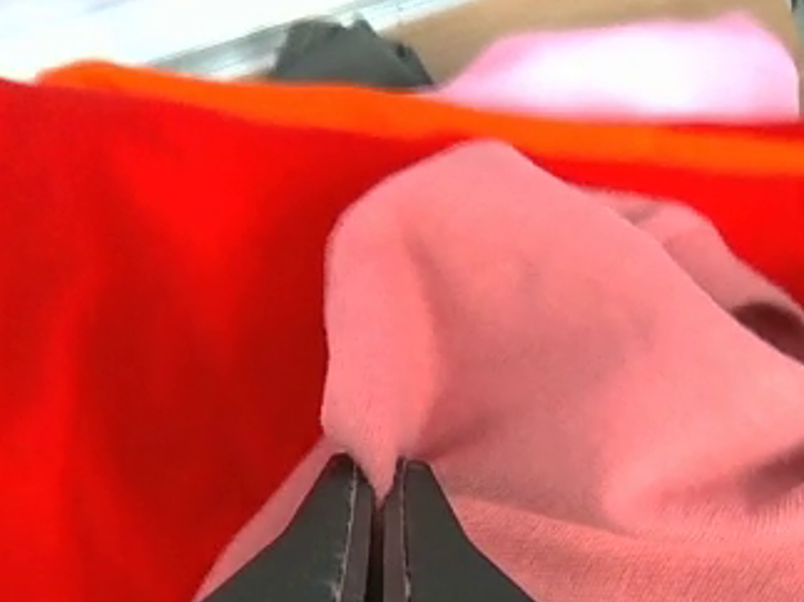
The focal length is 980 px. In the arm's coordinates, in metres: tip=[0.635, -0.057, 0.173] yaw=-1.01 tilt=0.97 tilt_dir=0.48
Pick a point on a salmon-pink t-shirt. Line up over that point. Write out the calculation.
Salmon-pink t-shirt: at (718, 441)
Where the gripper would land: (330, 467)
Offset right in the image ≈ 0.052 m
Offset up in the image ≈ 0.006 m
Image right, in the arm's axes = (cos(yaw), sin(yaw)) = (cos(-1.01), sin(-1.01)) = (0.532, -0.847)
Image up, in the arm's axes = (-sin(yaw), cos(yaw)) = (0.847, 0.532)
Move = offset right × image right + offset up × image up = 0.052 × (0.532, -0.847) + 0.006 × (0.847, 0.532) = (0.033, -0.041) m
Target = tip + move = (0.635, -0.057) + (0.033, -0.041) = (0.668, -0.098) m
Distance to move = √(0.033² + (-0.041)²) = 0.053 m
Lined up before moving (within 0.02 m)? 0.053 ≥ 0.02, so no
